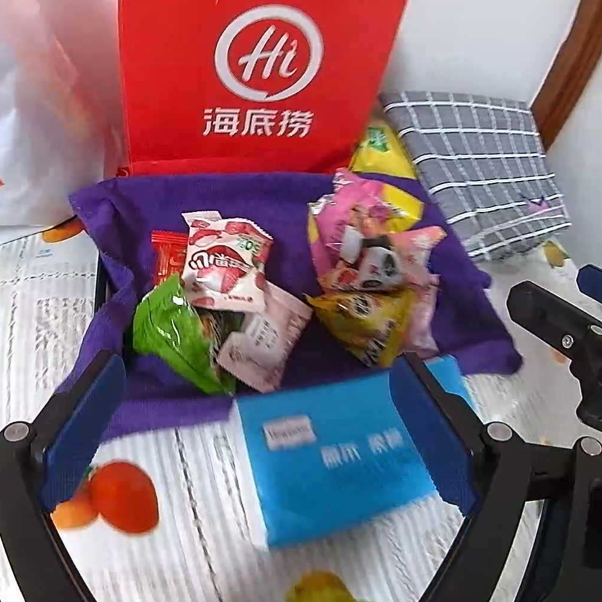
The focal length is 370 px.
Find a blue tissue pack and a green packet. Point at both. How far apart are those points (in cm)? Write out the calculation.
Blue tissue pack: at (341, 450), depth ≈ 17.4 cm
Green packet: at (174, 337), depth ≈ 22.2 cm
Gap across the image ≈ 11.1 cm
Depth gap = 22.2 − 17.4 = 4.8 cm
Total distance = √(gap across the image² + depth gap²) = √(11.1² + 4.8²) = 12.1 cm
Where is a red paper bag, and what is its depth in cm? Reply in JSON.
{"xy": [264, 22], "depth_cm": 22.8}
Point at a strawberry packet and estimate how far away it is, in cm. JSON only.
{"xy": [228, 259], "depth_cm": 25.5}
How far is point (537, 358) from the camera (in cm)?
29.9
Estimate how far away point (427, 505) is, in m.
0.20
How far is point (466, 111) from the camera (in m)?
0.43
